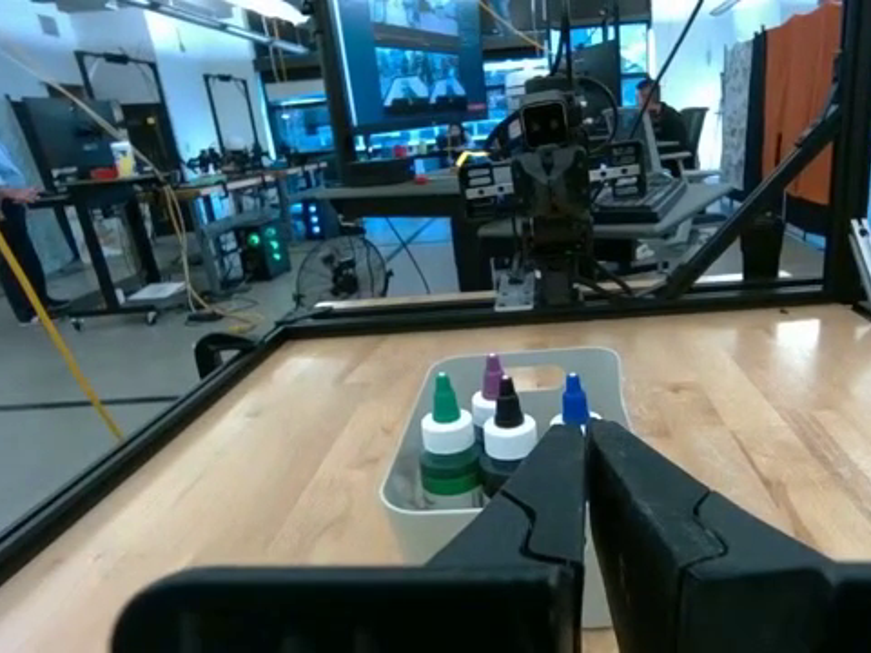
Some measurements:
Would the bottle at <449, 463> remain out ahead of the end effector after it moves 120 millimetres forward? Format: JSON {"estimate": true}
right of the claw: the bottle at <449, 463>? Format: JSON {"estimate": false}
